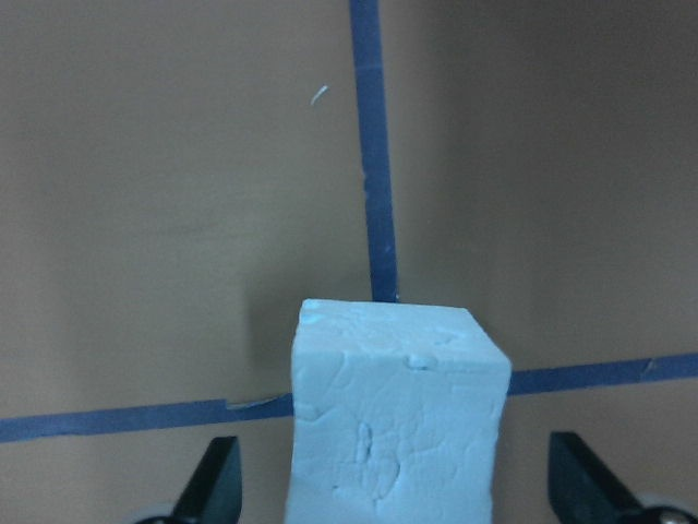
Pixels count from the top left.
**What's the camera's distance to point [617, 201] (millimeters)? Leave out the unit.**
185

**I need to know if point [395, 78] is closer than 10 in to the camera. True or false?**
true

